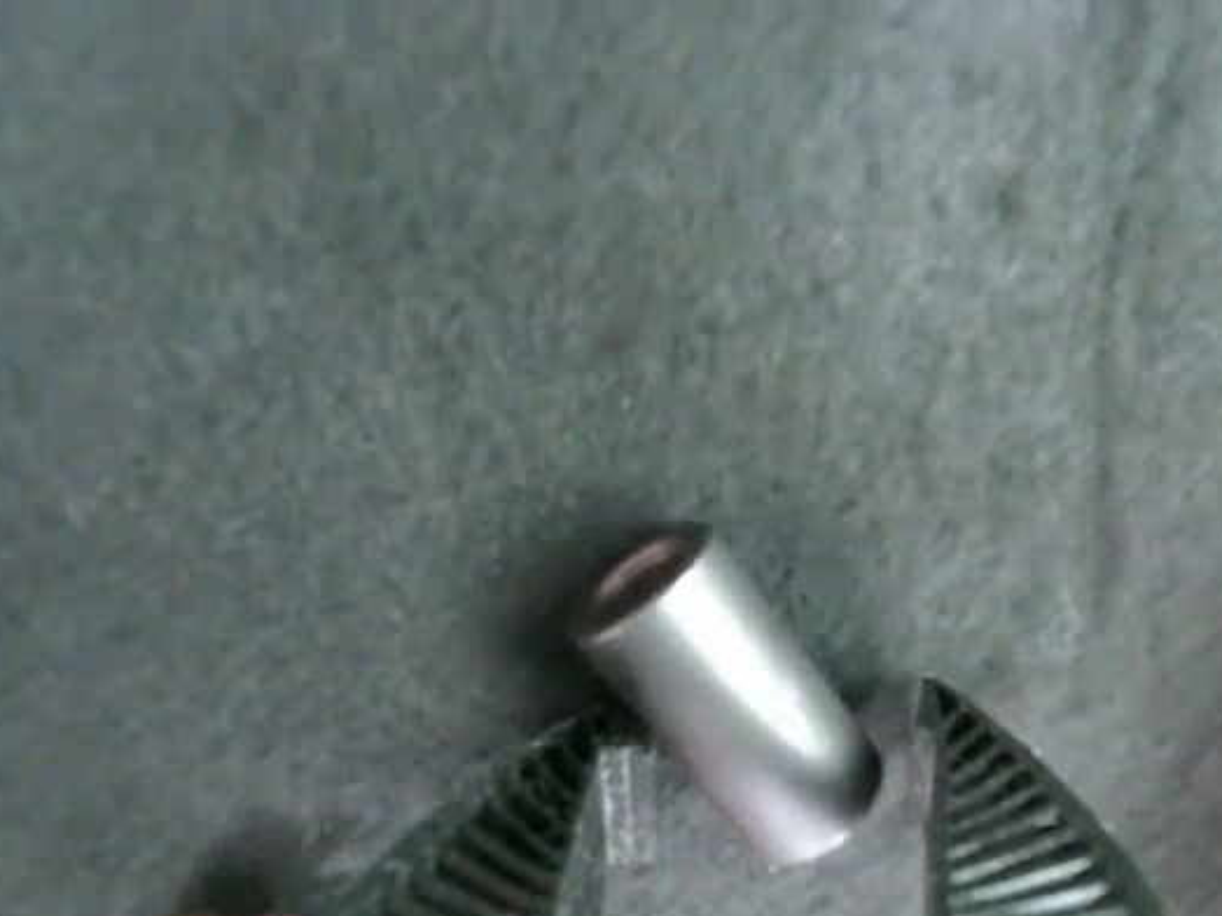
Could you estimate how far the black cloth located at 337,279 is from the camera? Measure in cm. About 11.3 centimetres.
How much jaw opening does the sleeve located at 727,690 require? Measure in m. About 0.019 metres.
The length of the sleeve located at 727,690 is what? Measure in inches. About 1.6 inches.
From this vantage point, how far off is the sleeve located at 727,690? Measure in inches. About 4.5 inches.
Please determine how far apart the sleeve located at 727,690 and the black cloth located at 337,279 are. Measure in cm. About 6.0 centimetres.
